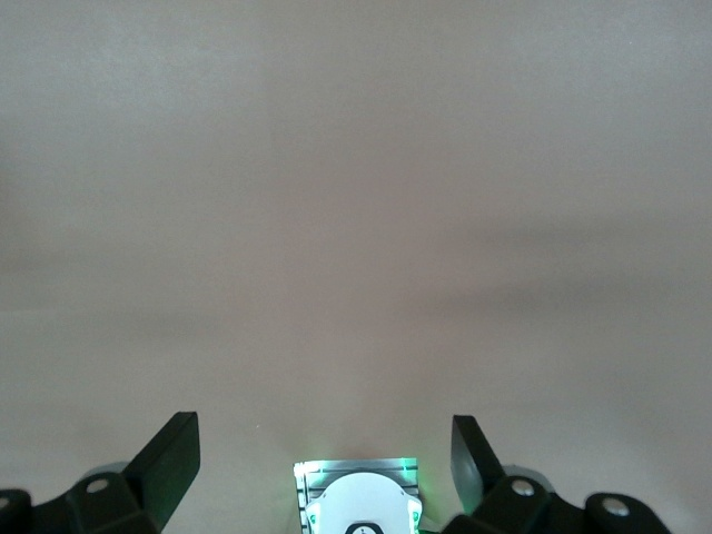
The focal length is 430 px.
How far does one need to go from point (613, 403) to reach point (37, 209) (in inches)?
32.94

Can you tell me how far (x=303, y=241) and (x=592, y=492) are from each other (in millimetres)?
611

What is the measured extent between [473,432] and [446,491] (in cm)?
64.0

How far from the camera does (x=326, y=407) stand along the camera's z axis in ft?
2.074

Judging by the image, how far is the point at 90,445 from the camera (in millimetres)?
647

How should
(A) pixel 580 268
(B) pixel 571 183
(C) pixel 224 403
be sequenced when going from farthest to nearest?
(C) pixel 224 403 → (A) pixel 580 268 → (B) pixel 571 183

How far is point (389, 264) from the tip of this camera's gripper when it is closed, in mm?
409

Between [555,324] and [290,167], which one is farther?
[555,324]

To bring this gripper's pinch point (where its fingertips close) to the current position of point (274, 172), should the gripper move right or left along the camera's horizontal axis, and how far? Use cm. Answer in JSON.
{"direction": "left", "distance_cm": 9.3}

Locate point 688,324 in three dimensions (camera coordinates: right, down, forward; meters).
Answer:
(0.460, 0.078, 0.596)

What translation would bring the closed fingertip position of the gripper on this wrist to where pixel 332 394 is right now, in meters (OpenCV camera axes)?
(-0.028, 0.123, 0.462)

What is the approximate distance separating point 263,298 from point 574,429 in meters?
0.505

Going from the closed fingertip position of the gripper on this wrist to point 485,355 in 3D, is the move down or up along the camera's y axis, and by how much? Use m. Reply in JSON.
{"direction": "down", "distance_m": 0.063}

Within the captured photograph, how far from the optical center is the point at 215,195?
1.750ft

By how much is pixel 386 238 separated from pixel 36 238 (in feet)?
1.478

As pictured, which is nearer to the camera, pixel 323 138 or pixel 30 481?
pixel 323 138

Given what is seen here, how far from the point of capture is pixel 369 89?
19.60 inches

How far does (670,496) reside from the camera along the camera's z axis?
0.690 metres

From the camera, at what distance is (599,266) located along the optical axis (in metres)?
0.569

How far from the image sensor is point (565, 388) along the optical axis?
0.627 metres

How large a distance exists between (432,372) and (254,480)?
0.331 metres

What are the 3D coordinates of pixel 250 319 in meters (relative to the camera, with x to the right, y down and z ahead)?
(-0.147, 0.070, 0.587)

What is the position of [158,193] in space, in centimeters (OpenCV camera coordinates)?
(-24.9, -9.4, 53.2)

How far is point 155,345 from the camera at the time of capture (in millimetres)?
597

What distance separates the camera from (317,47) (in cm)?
48.3

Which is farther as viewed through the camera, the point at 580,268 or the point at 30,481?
the point at 30,481

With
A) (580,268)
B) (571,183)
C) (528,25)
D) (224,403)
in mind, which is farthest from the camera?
(224,403)
